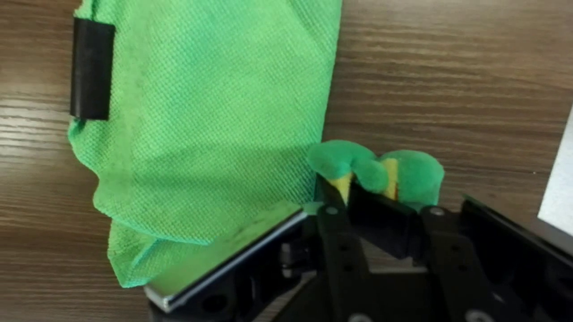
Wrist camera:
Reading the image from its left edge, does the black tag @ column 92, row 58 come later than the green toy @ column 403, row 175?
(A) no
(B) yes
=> A
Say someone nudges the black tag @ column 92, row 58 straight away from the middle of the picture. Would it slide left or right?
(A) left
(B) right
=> A
